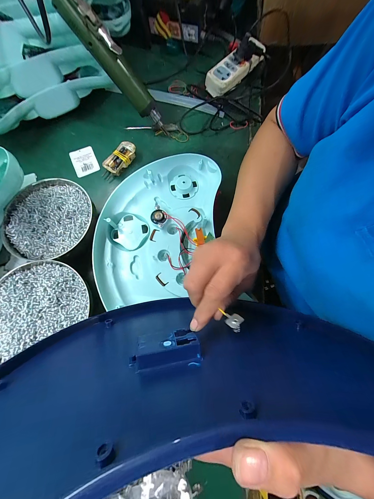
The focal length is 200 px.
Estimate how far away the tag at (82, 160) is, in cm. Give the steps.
Endpoints: (79, 149), (89, 174)
True span ~ 6.0 cm
Span in the image = sqrt((89 - 79)**2 + (174 - 149)**2) = 27 px
Depth = focal length * true span / span in the image = 200 * 6.0 / 27 = 44.4 cm
